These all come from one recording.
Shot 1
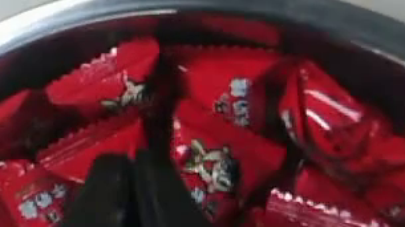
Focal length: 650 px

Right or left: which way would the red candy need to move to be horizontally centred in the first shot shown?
right

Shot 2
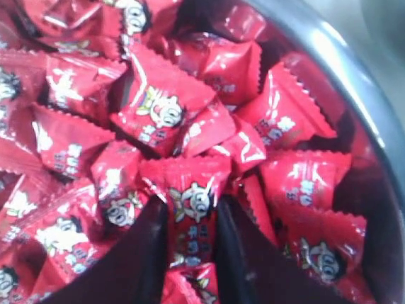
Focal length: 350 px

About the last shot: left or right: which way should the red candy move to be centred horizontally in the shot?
left

